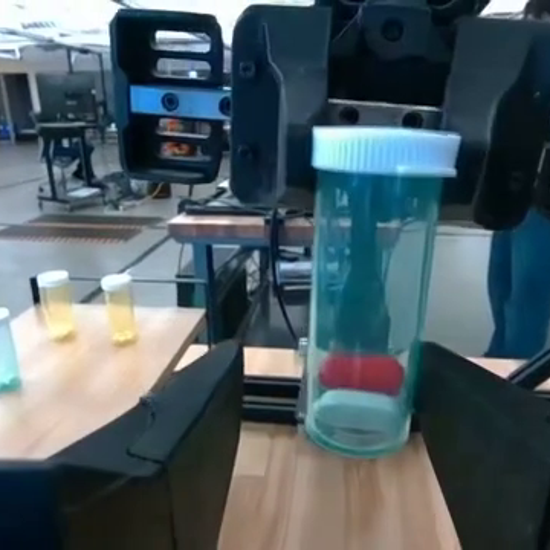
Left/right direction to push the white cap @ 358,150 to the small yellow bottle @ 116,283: left.
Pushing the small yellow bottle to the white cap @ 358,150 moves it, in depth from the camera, closer
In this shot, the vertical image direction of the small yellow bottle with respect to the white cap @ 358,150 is down.
